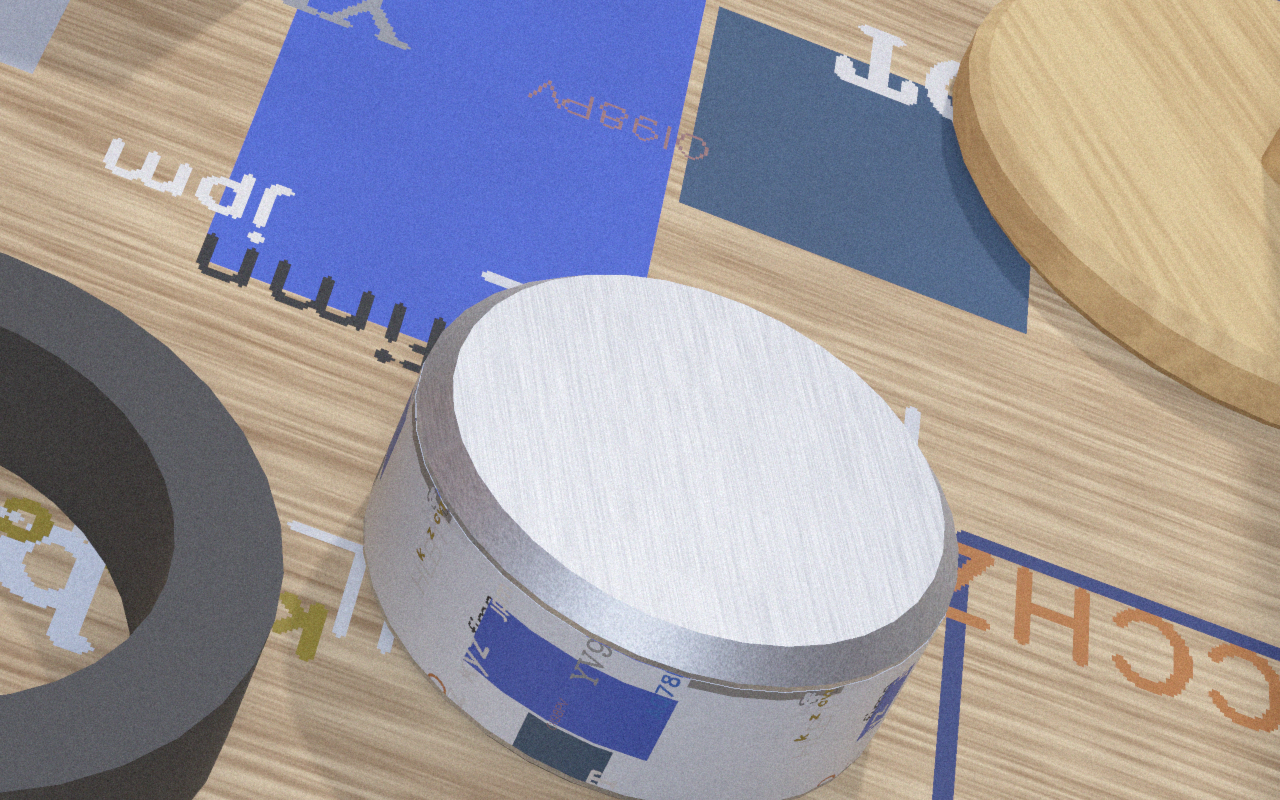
Is the can @ <657, 541> at less than 100 cm from the camera?
[1] No
[2] Yes
[2]
Based on this photo, what's the distance between pixel <180, 35> and the can @ <657, 541>?
[1] 114.3 cm
[2] 59.4 cm
[3] 16.1 cm
[4] 30.9 cm
[3]
Check whether the distance from the camera to pixel <805, 322> exceeds 32 cm.
[1] Yes
[2] No
[1]
Quick one: depth of pixel <591, 637>?
[1] 45.7 cm
[2] 31.5 cm
[3] 66.1 cm
[1]
Tell me the distance from the viewpoint to pixel <958, 603>.
[1] 53.9 cm
[2] 35.2 cm
[1]
whether pixel <43, 305> is farther from the viewer than pixel <180, 35>
[1] Yes
[2] No
[2]
Give the depth of pixel <400, 131> relative to the camera.
[1] 58.1 cm
[2] 31.8 cm
[1]
